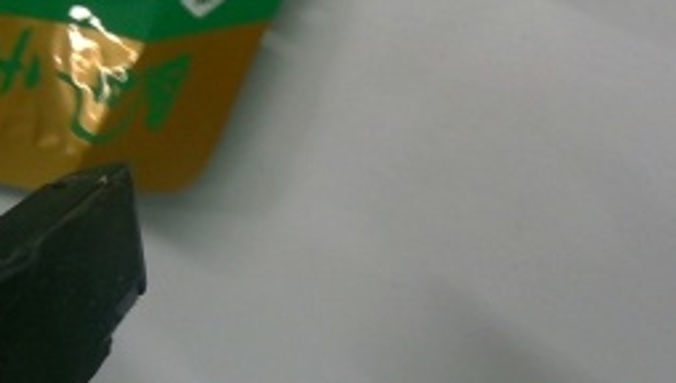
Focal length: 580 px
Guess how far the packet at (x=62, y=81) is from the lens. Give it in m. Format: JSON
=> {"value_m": 0.189}
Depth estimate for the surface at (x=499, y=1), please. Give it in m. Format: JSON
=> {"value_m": 0.200}
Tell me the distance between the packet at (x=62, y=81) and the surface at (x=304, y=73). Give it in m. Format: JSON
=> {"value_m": 0.078}
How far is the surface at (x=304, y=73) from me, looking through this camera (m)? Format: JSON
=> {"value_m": 0.192}
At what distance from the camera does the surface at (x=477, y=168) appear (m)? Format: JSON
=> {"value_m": 0.167}
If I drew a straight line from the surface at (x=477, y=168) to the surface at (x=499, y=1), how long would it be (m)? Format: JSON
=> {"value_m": 0.072}
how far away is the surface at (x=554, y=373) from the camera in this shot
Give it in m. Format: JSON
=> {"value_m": 0.138}
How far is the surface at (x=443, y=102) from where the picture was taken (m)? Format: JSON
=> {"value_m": 0.180}
